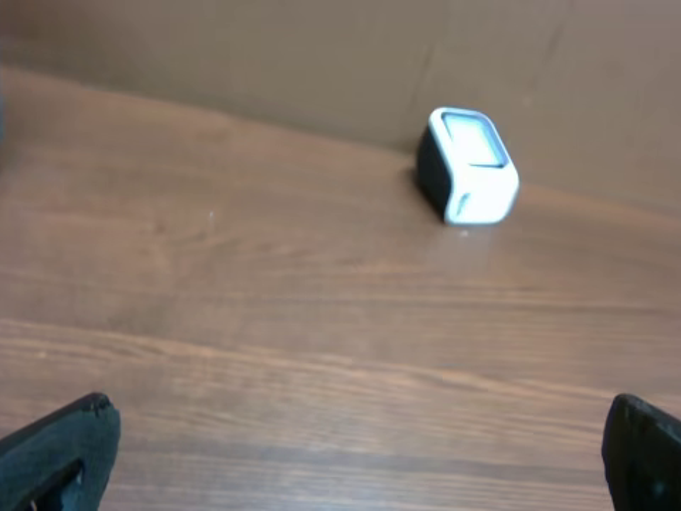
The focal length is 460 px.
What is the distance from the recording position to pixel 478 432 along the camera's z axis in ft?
1.042

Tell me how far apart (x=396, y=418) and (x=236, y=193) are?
273 millimetres

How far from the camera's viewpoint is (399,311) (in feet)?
1.285

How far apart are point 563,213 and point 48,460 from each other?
0.659m

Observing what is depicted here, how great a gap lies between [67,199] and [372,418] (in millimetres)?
314

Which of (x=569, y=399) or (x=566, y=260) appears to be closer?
(x=569, y=399)

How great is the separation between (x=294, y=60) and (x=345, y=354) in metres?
0.397

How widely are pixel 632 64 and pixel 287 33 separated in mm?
440

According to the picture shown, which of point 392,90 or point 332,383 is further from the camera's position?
point 392,90

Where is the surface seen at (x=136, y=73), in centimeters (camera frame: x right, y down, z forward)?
(-25.5, -22.9, 58.3)

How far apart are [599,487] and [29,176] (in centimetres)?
47.2

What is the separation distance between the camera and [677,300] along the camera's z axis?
1.709 feet

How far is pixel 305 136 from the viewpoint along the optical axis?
0.605 meters

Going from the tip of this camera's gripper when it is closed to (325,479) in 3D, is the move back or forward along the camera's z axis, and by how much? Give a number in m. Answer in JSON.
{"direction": "forward", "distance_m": 0.172}

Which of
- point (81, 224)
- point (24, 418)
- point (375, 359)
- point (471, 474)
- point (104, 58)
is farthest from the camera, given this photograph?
point (104, 58)

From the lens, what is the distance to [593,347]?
41.8 centimetres

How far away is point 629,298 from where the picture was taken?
49.7 centimetres

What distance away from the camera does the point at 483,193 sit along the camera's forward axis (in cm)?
50.6

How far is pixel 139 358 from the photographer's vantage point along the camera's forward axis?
299 mm

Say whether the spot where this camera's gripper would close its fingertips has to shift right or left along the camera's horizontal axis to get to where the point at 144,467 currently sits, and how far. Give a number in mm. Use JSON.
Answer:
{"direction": "left", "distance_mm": 107}

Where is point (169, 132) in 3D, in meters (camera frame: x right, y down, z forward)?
(-0.194, -0.139, 0.528)

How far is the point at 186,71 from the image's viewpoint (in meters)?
0.582

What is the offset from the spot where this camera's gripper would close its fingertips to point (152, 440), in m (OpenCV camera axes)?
(-0.107, 0.070, 0.166)

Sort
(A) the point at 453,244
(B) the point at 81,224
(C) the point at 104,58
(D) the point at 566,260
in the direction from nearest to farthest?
(B) the point at 81,224 → (A) the point at 453,244 → (D) the point at 566,260 → (C) the point at 104,58

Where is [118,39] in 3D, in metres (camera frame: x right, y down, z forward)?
(-0.267, -0.260, 0.558)

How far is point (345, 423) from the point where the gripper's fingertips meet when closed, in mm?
217

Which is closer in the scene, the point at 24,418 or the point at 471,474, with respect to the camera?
the point at 24,418
